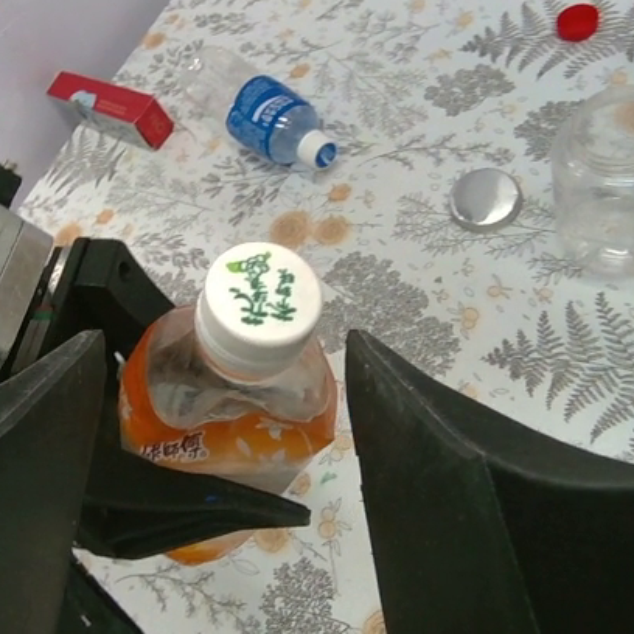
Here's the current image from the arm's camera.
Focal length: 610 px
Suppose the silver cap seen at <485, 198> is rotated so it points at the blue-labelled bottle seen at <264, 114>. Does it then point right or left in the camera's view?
Left
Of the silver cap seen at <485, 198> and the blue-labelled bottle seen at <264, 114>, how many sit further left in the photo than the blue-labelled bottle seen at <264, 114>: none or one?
None
